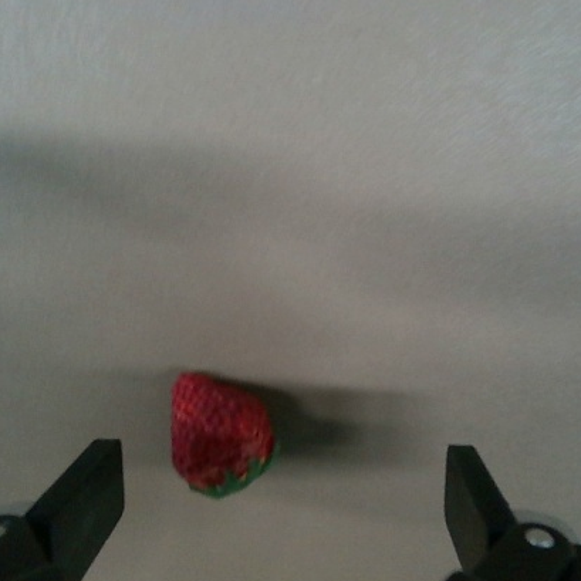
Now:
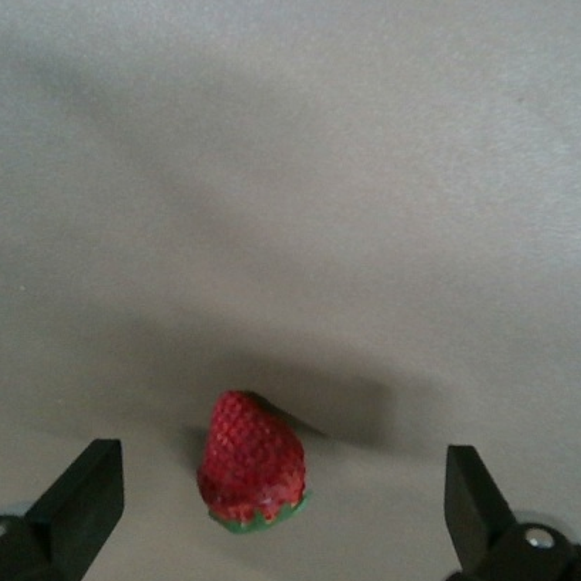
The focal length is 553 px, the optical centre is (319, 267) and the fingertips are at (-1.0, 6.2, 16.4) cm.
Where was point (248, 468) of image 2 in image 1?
[208, 434]
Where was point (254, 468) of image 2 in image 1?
[213, 433]
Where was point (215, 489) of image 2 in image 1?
[183, 462]
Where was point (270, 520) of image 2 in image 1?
[242, 478]
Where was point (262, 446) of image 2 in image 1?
[216, 412]
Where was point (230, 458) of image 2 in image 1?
[190, 430]
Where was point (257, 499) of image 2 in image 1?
[223, 460]
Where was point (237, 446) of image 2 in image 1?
[195, 418]
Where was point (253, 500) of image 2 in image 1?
[220, 462]
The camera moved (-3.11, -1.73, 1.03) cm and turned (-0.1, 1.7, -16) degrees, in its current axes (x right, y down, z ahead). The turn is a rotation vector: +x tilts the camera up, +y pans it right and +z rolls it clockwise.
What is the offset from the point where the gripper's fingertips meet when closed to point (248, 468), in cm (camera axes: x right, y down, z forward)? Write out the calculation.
In image 1: (208, 434)
Lens distortion: small
With the camera's turn undone = (208, 434) rotated by (0.1, -1.7, 16) degrees = (149, 395)
Parallax in x = 149 - 248 = -99 px
Pixels from centre = 149 - 319 = -170 px
Depth = (focal length × move right - pixels from centre × move ahead) / parallax = (553 × (-3.11) - (-170) × 1.03) / (-99) = (-1719.83 - (-175.1)) / (-99) = -1544.73 / (-99) = 15.6 cm
Right of the camera = (x - centre x) × depth / focal length = (248 - 319) × 15.6 / 553 = -2.0 cm
Down from the camera = (y - centre y) × depth / focal length = (468 - 267) × 15.6 / 553 = 5.7 cm
From the fingertips = (right, down, depth) - fingertips = (-2.0, 5.7, 15.6) - (-1.0, 6.2, 16.4) = (-1.0, -0.5, -0.8) cm
Is that point where the fingertips would close? yes
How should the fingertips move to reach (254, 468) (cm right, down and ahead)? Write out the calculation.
In image 1: (213, 433)
Lens distortion: small
With the camera's turn undone = (213, 433) rotated by (0.1, -1.7, 16) degrees = (154, 395)
Parallax in x = 154 - 254 = -100 px
Pixels from centre = 154 - 319 = -165 px
Depth = (focal length × move right - pixels from centre × move ahead) / parallax = (553 × (-3.11) - (-165) × 1.03) / (-100) = (-1719.83 - (-169.95)) / (-100) = -1549.88 / (-100) = 15.5 cm
Right of the camera = (x - centre x) × depth / focal length = (254 - 319) × 15.5 / 553 = -1.8 cm
Down from the camera = (y - centre y) × depth / focal length = (468 - 267) × 15.5 / 553 = 5.6 cm
From the fingertips = (right, down, depth) - fingertips = (-1.8, 5.6, 15.5) - (-1.0, 6.2, 16.4) = (-0.8, -0.6, -0.9) cm
Is that point where the fingertips would close? yes
